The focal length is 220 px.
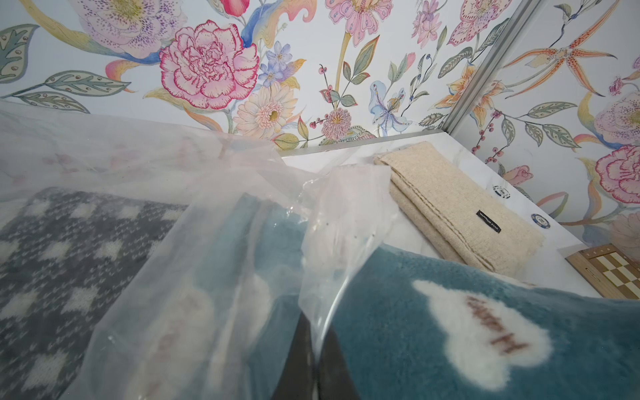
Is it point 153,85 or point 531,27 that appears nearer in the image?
point 153,85

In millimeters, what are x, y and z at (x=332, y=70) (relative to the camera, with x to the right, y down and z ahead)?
(32, -248, 479)

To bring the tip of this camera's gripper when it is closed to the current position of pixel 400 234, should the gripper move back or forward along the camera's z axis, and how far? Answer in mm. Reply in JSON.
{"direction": "forward", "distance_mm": 323}

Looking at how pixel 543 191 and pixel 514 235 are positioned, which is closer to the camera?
pixel 514 235

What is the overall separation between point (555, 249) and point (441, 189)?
0.919 feet

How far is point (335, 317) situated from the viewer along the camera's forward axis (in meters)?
0.166

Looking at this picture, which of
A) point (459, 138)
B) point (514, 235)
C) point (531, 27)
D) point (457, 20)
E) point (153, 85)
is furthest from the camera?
point (459, 138)

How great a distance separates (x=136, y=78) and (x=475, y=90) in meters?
0.859

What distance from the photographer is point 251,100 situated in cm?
44.0

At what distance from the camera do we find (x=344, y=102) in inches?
21.62

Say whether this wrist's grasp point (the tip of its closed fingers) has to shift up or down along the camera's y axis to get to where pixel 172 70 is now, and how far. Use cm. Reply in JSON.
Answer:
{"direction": "up", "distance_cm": 23.3}

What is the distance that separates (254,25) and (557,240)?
74.3 centimetres

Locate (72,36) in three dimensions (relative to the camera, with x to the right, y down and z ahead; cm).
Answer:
(-30.9, -18.7, 28.2)

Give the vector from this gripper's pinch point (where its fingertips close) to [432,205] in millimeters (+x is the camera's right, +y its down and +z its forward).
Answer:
(222, -32, 336)

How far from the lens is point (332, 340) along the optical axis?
7.5 centimetres

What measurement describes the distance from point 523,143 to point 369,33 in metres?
0.539

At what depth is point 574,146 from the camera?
549mm

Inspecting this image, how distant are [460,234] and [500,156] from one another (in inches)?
18.06

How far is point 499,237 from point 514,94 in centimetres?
45.8

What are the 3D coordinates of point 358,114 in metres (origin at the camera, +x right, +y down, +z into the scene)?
(0.109, -0.200, 0.594)

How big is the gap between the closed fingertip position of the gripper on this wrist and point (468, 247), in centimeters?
39.0

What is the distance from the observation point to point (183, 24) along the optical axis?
0.323 metres

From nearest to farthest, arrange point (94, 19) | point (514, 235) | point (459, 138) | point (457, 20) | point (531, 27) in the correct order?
1. point (94, 19)
2. point (514, 235)
3. point (457, 20)
4. point (531, 27)
5. point (459, 138)

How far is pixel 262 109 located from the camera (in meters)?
0.463

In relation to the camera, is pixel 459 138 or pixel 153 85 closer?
pixel 153 85

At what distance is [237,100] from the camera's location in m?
0.428

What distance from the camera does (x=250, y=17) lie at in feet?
1.162
